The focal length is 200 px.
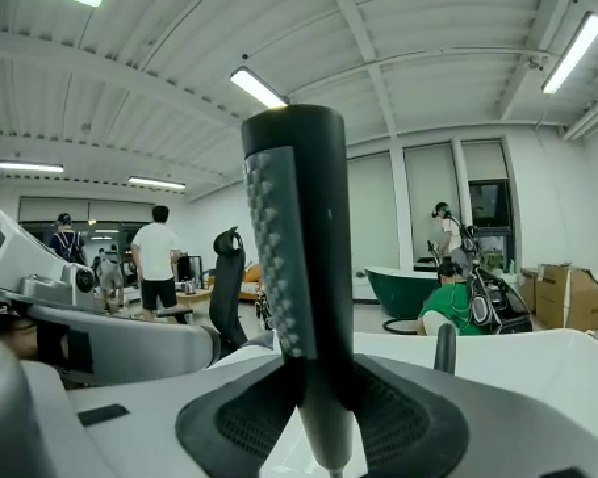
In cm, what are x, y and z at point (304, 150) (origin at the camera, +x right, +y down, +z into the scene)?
(0.1, -2.7, 5.8)

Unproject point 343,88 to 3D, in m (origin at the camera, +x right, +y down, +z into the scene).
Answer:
(0.511, -1.928, 2.184)

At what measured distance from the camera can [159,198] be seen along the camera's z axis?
5142 millimetres

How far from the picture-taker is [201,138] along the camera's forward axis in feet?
10.23

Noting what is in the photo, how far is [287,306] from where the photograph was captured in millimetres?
64

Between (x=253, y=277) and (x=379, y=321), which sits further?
(x=253, y=277)

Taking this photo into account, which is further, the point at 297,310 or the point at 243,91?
the point at 243,91

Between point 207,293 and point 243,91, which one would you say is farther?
point 207,293

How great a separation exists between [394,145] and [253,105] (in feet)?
7.53

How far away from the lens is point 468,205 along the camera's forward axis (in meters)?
2.36

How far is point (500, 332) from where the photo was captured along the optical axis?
617 millimetres

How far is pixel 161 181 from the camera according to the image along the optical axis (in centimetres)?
376.8

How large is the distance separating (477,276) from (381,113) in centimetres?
275.1

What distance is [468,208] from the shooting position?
7.749 feet

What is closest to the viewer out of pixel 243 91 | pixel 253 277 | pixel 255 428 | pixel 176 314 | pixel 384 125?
pixel 255 428

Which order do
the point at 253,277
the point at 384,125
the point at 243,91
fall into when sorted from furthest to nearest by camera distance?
the point at 253,277, the point at 384,125, the point at 243,91

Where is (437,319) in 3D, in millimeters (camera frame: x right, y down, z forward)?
(904, 527, 1054)

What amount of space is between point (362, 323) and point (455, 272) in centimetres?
152.5

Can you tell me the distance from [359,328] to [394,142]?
301.4cm

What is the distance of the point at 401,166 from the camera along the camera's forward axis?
2919mm

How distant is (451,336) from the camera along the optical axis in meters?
0.18

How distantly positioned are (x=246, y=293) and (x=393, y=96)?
13.959 ft

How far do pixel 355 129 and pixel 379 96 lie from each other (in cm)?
105.7
